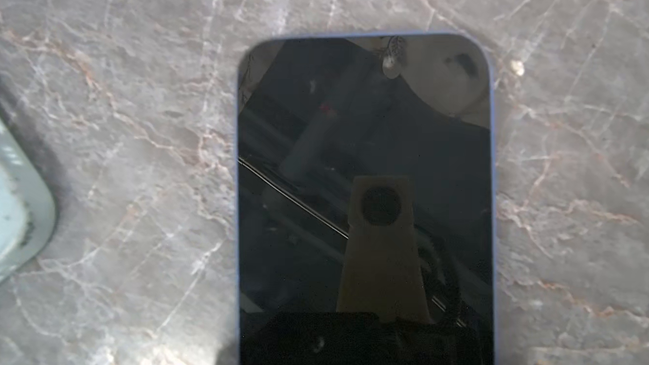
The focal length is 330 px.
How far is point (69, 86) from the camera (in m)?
0.10
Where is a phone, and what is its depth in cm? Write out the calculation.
Pixel: (366, 226)
Edge pixels: (238, 271), (493, 270)
Span in pixels = √((493 − 238)² + (271 − 270)²) = 255 px
Actual span ≈ 7.5 cm
Distance from the camera = focal length × actual span / span in pixels = 330 × 7.5 / 255 = 9.7 cm
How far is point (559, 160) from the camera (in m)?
0.10
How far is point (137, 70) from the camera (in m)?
0.10
